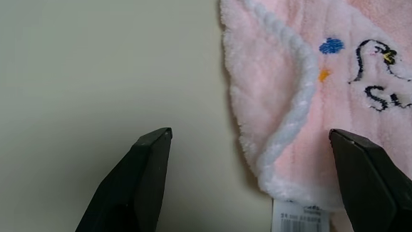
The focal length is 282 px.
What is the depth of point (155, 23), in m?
0.16
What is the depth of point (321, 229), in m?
0.12
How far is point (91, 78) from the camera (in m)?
0.13
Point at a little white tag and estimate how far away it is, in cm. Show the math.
Pixel: (302, 225)
Endpoints: (271, 224), (329, 230)
Size in the image = √((329 − 271)² + (230 − 224)²) = 58 px
Actual size ≈ 2.5 cm
Depth = focal length × actual size / size in the image = 282 × 2.5 / 58 = 12.2 cm
